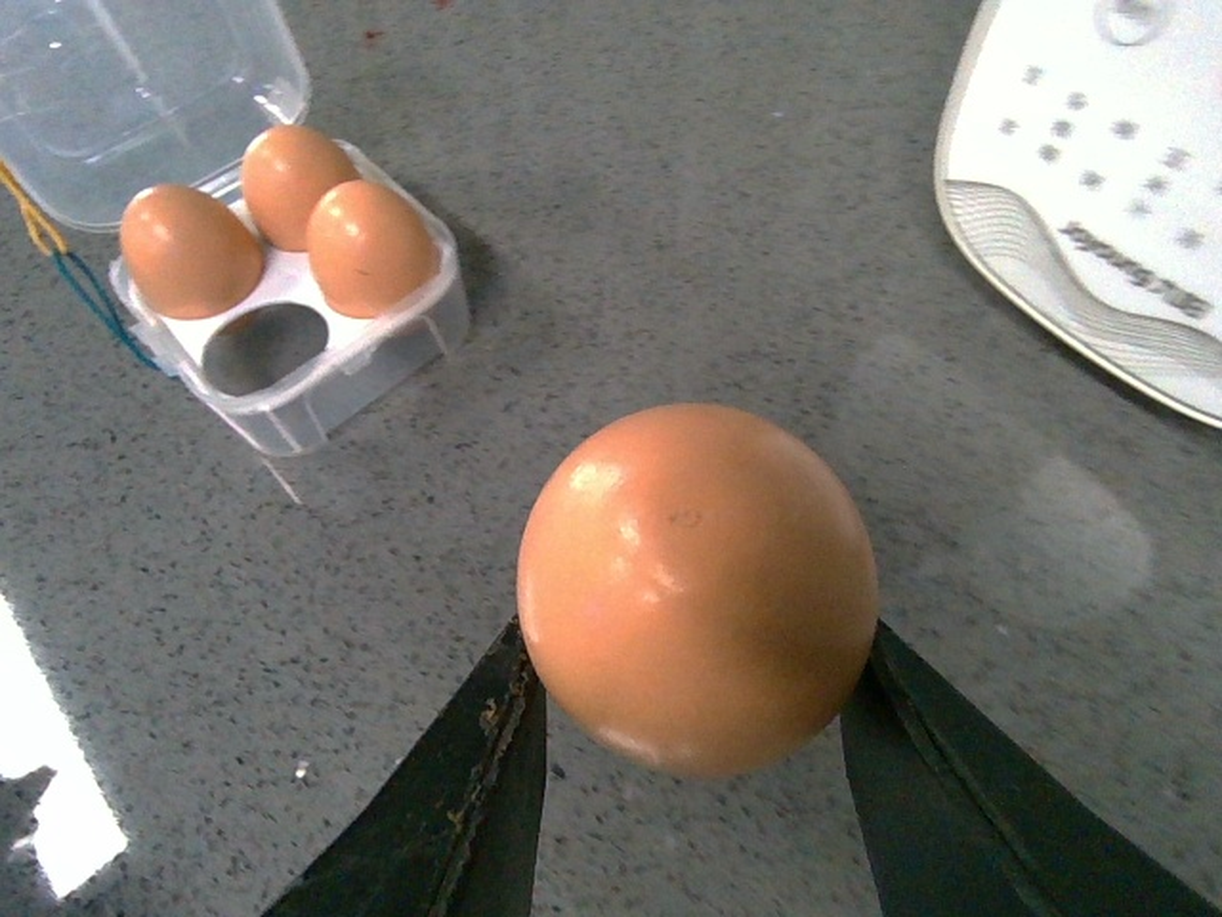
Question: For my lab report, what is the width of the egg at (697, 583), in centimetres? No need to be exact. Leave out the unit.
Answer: 4

